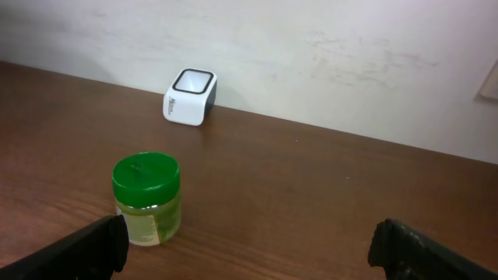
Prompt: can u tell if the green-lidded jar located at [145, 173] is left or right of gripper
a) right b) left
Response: b) left

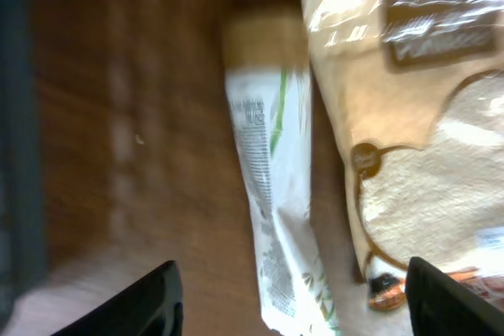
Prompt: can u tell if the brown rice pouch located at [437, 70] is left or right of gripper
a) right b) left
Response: a) right

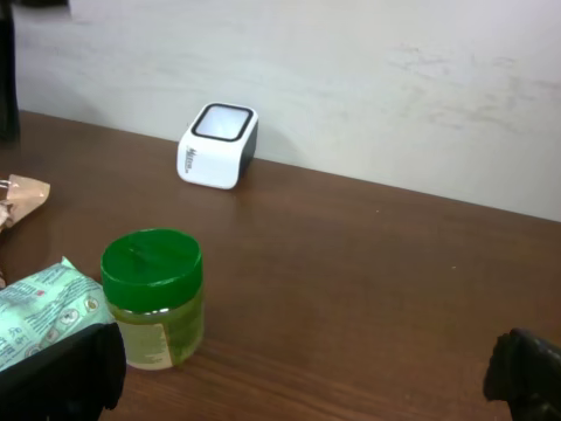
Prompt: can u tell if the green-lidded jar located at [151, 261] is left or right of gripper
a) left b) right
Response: a) left

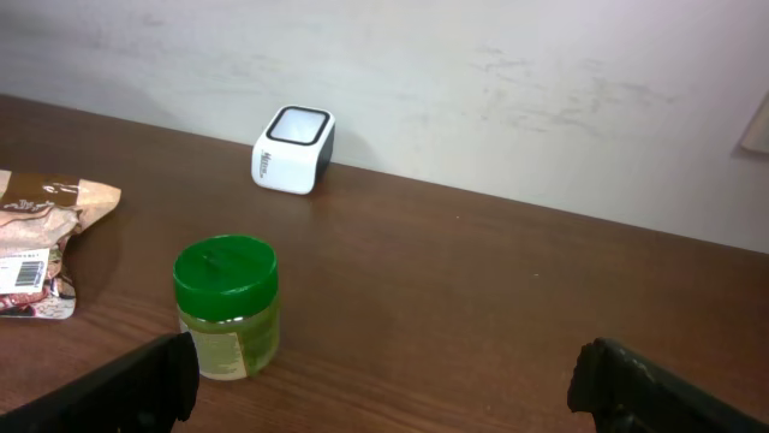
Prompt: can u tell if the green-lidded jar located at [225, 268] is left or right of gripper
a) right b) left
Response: b) left

